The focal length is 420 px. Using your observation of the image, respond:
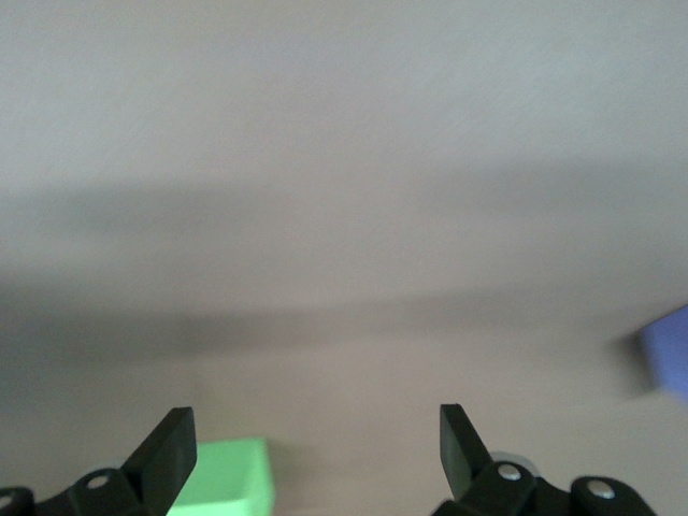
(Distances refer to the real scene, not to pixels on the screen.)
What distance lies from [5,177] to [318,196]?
197 millimetres

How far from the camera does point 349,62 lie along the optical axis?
0.253 metres

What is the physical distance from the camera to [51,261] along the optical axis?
27.6 centimetres

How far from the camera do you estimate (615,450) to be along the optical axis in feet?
1.156

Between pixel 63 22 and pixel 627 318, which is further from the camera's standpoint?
pixel 627 318

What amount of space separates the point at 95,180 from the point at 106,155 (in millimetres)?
18

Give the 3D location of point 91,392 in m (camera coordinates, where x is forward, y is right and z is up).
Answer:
(0.305, -0.189, -0.099)

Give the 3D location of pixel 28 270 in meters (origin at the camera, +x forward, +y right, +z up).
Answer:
(0.277, -0.214, -0.007)

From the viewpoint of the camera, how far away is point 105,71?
0.807 feet

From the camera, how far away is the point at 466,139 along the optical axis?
27.0 centimetres

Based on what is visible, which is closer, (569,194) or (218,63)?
(218,63)

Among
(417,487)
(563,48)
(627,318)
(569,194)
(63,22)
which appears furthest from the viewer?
(417,487)

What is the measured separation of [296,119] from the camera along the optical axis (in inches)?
10.25

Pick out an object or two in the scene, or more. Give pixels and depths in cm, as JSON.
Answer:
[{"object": "green block", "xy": [224, 475], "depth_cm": 29.5}]

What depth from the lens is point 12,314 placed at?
0.285m

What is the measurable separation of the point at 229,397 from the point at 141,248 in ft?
0.415

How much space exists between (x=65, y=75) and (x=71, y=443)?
0.866ft

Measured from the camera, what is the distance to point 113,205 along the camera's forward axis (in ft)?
0.881
